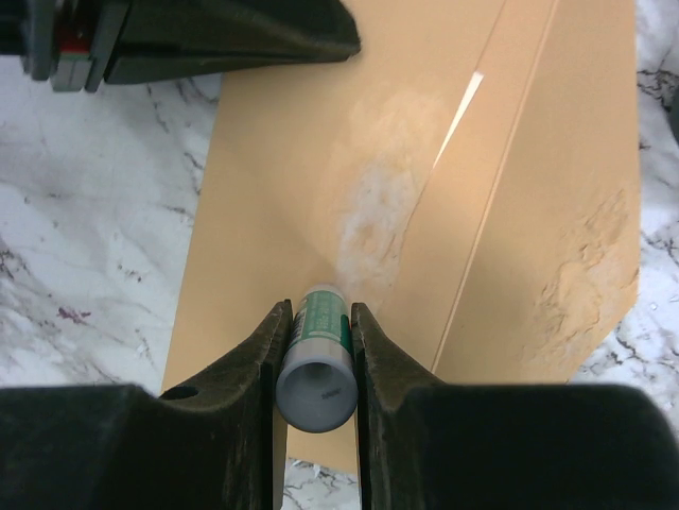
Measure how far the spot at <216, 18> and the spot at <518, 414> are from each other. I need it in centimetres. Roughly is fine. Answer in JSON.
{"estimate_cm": 11}
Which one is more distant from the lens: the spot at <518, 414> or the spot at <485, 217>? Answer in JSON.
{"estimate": "spot at <485, 217>"}
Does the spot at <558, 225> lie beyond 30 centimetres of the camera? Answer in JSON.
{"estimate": false}
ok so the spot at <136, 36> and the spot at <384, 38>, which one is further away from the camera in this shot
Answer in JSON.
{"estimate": "spot at <384, 38>"}
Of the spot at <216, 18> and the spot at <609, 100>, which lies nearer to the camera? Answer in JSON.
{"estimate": "spot at <216, 18>"}
